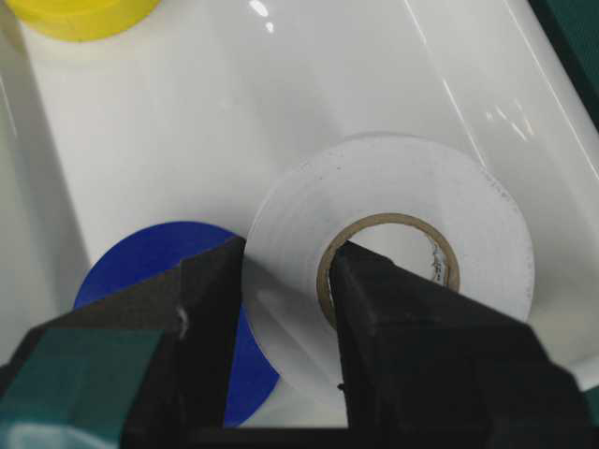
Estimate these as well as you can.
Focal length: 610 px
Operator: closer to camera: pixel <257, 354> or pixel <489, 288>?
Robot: Pixel <489, 288> is in front.
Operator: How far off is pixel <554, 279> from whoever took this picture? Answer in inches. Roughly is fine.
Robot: 9 inches or so.
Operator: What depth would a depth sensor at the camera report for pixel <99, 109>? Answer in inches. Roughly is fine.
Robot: Looks like 10 inches.
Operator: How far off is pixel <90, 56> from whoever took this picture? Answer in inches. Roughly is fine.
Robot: About 10 inches.
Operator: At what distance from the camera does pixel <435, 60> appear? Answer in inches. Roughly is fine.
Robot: Looks like 10 inches.
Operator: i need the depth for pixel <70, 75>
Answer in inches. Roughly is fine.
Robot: That's 10 inches.
